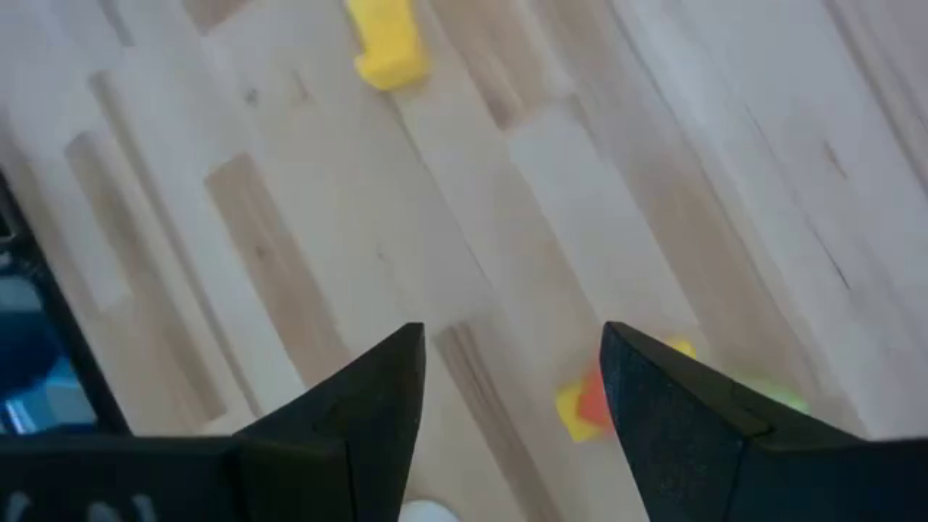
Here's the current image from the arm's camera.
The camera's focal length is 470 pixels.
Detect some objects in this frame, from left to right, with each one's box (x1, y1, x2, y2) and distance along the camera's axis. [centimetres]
yellow block: [348, 0, 429, 90], 24.0 cm
yellow block: [555, 381, 602, 442], 23.7 cm

